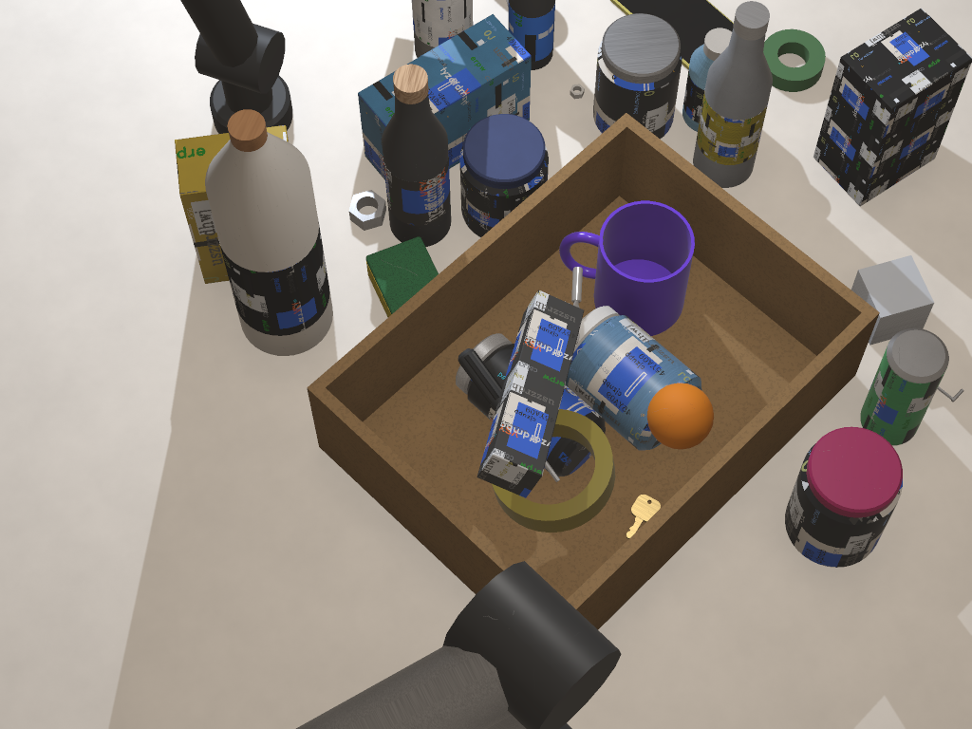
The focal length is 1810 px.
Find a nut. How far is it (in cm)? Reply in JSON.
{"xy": [364, 201], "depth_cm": 176.4}
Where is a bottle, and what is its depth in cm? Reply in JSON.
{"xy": [270, 237], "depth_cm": 151.0}
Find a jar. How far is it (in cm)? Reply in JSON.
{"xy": [499, 169], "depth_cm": 166.0}
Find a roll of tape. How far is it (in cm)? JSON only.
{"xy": [582, 503], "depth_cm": 151.7}
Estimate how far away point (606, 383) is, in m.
1.596
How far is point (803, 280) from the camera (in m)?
1.615
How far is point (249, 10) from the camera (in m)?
1.882
